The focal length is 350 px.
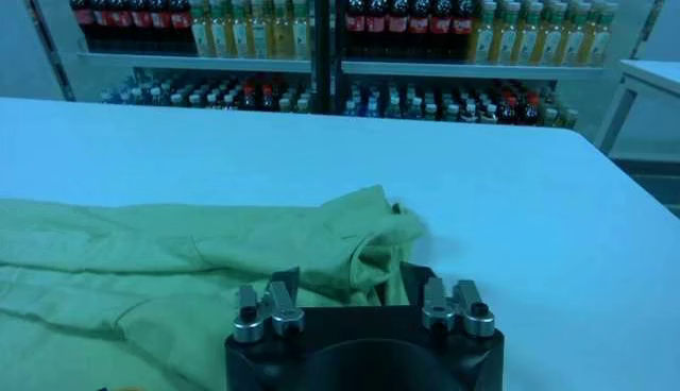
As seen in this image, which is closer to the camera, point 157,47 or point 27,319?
point 27,319

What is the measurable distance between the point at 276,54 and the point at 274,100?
16.6cm

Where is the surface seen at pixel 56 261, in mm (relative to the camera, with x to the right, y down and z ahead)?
(-250, 56, 301)

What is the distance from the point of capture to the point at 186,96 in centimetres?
139.6

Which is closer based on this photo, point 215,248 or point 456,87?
point 215,248

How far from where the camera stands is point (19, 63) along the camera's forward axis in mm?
1959

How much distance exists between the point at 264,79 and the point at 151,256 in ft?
4.072

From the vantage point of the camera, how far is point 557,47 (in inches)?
44.82

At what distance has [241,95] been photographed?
1.387 metres

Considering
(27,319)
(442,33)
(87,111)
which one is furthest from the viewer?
(442,33)

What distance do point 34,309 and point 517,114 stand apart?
1374 mm

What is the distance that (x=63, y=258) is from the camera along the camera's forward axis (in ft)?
0.995

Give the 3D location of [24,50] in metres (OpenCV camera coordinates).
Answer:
(-1.765, -0.810, 1.917)

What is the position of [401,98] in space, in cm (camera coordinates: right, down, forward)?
(22.3, -38.5, 135.5)

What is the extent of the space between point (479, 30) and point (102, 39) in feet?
4.453

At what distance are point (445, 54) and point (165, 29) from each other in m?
1.006

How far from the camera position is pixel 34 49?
1912mm

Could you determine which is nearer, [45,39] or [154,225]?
[154,225]

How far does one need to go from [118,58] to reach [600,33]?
1.662 meters

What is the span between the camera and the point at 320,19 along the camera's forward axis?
1.078m

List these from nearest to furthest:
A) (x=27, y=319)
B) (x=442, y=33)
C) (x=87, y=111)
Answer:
(x=27, y=319) < (x=87, y=111) < (x=442, y=33)

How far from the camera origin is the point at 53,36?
4.040 ft

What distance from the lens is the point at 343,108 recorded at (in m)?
1.337
